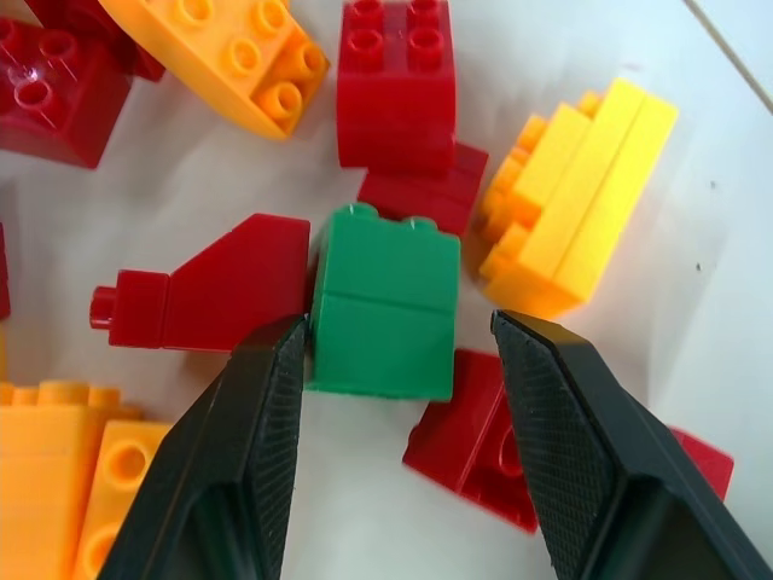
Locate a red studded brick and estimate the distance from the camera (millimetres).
[396, 80], 110 millimetres
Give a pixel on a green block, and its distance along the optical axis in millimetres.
[383, 317], 102 millimetres
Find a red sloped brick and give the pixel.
[205, 297]
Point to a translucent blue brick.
Translucent blue brick not found.
